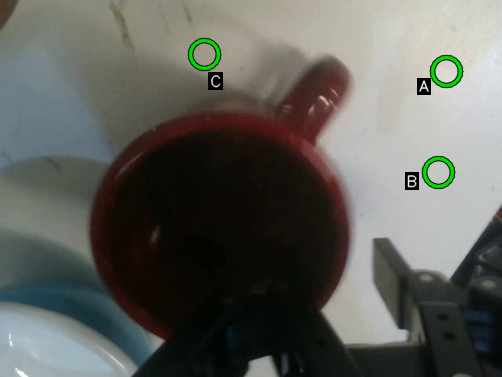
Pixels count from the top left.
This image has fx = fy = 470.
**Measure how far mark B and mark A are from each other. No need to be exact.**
Approximately 5 cm.

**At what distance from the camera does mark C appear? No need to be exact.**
Approximately 25 cm.

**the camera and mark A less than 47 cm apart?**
Yes.

